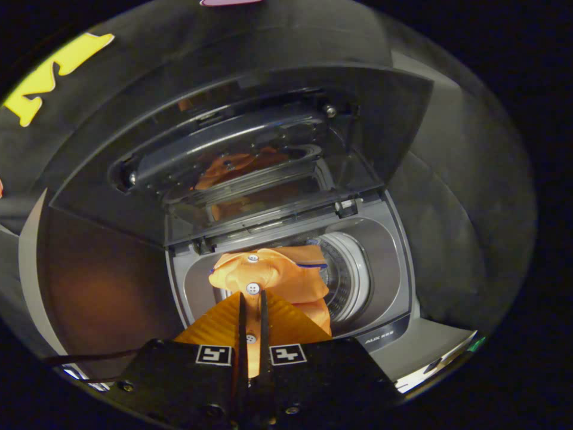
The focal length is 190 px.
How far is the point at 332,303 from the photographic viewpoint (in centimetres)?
34.2

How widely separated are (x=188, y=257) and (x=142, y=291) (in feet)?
0.372

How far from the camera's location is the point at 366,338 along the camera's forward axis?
23.6 cm

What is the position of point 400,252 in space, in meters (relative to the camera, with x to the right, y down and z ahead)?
(0.195, 0.070, 0.274)

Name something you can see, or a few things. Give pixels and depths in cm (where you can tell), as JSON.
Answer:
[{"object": "brownish panel", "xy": [107, 286], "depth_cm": 15.5}, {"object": "thin dark cable", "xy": [83, 358]}, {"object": "grey top-loading washing machine", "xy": [387, 257], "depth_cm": 28.8}, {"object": "orange garment", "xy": [280, 278]}]

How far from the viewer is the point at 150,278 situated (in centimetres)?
25.7

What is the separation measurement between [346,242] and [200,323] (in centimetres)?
31.8

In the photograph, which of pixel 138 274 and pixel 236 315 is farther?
pixel 138 274

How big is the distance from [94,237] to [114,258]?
51mm

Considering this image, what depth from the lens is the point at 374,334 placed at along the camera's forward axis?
237mm

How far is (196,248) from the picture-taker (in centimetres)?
28.7

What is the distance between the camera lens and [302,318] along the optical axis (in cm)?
10.0

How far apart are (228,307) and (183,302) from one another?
9.56 inches

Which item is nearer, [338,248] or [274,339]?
[274,339]

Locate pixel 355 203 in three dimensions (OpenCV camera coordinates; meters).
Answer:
(0.107, -0.019, 0.284)

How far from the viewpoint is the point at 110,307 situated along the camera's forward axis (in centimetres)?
14.2

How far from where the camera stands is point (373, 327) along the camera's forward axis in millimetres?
244

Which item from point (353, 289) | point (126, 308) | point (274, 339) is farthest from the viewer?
point (353, 289)
